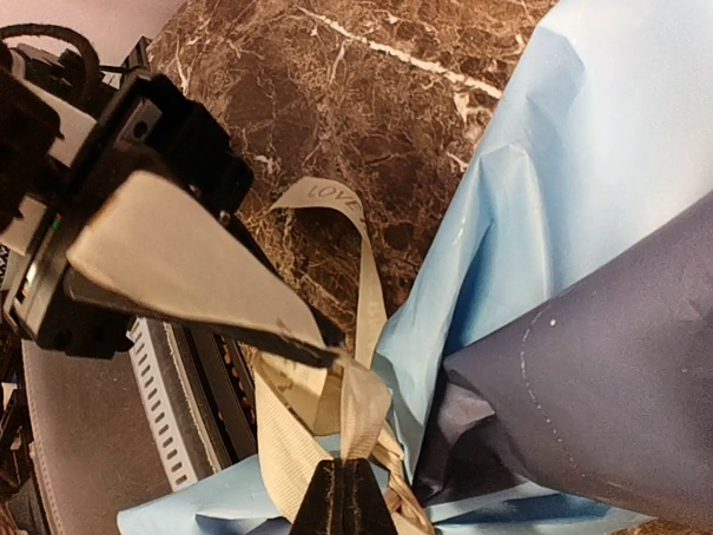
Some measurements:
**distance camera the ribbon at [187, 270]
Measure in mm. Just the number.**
79

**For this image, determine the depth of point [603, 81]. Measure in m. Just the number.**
0.094

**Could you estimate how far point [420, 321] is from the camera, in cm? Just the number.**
10.8

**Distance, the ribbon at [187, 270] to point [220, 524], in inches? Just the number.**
4.5

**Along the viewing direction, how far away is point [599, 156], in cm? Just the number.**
9.2

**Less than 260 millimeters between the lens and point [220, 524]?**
Yep.

